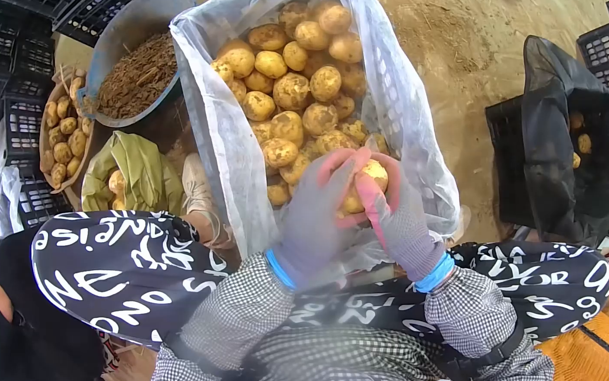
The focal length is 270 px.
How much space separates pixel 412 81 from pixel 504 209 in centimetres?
52.8

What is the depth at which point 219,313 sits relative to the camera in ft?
0.874

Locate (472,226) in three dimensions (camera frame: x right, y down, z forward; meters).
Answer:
(0.467, 0.099, 0.634)

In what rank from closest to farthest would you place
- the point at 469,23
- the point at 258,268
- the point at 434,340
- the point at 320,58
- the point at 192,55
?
the point at 258,268 → the point at 434,340 → the point at 192,55 → the point at 320,58 → the point at 469,23

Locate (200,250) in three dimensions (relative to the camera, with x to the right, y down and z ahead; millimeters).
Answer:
(-157, 88, 371)

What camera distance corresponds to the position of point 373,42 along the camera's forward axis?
38.4cm

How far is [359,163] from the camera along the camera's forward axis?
278 mm

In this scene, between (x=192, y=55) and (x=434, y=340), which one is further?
(x=192, y=55)

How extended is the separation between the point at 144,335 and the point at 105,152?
488mm

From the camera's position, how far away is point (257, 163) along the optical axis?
1.496 ft

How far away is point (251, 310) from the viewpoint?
0.275m

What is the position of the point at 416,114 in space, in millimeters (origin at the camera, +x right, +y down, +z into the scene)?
(160, -113, 353)

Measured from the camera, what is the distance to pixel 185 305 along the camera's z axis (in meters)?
0.298

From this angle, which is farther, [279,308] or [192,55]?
[192,55]

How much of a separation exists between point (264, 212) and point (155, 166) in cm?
32.3

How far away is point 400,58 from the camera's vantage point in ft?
1.138

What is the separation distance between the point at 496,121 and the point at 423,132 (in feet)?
1.403

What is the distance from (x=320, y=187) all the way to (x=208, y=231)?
387 millimetres

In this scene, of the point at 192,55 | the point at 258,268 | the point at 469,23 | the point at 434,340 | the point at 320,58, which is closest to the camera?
the point at 258,268

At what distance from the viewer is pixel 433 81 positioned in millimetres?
613

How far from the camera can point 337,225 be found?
28.1 centimetres

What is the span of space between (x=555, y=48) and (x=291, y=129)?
2.266ft
